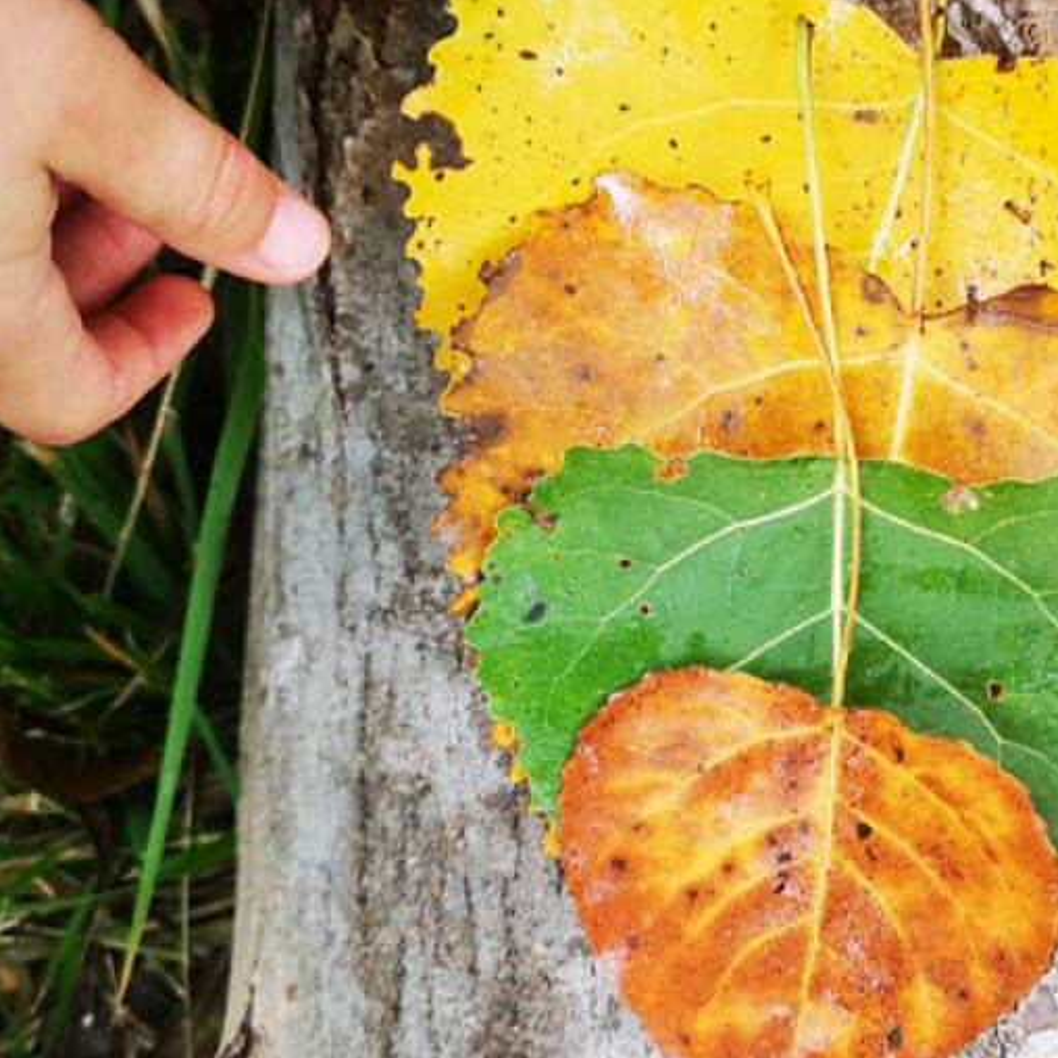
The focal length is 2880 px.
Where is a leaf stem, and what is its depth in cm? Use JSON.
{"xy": [836, 392], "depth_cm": 38.5}
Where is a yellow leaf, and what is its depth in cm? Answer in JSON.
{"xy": [734, 132], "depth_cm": 39.3}
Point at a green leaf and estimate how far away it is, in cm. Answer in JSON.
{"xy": [925, 627], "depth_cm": 37.6}
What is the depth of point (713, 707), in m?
0.370
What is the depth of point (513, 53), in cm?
39.9
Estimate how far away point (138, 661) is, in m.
0.521
